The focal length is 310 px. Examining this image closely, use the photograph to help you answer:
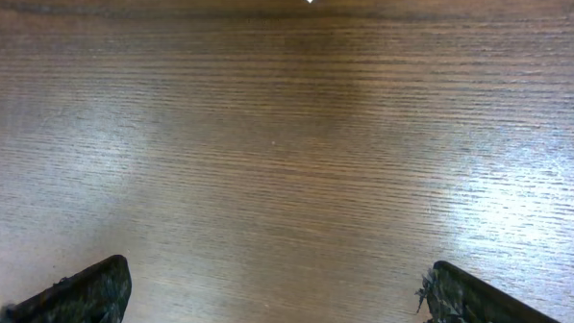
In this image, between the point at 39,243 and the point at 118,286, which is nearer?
the point at 118,286

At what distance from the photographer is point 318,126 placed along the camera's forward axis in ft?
0.45

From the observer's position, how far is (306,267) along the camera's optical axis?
0.18 m

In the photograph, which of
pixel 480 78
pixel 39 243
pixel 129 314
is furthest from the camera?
pixel 129 314

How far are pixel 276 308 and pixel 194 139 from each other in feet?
0.41

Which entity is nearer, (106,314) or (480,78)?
(106,314)

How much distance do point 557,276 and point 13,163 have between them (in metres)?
0.31

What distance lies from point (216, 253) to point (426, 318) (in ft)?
0.43

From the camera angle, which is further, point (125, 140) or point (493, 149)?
point (125, 140)

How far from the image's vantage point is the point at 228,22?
125mm

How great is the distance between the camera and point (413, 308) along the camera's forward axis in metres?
0.18

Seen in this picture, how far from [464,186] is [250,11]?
0.12 meters

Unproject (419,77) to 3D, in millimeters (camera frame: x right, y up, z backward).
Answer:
(51, 32, -120)

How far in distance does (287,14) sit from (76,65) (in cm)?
10.8

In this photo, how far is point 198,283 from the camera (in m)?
0.21

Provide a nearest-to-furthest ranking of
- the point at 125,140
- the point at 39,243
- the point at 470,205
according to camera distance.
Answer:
the point at 470,205 → the point at 125,140 → the point at 39,243

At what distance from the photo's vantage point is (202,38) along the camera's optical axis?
0.13 metres

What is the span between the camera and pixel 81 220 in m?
0.21

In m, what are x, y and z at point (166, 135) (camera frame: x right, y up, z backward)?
(-0.062, 0.014, -0.158)

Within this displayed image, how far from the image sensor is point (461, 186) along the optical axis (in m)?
0.14

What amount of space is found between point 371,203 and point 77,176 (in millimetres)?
173

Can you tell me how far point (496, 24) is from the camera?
0.350 ft

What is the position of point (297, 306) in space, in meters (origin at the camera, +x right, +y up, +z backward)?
(0.007, -0.093, -0.202)
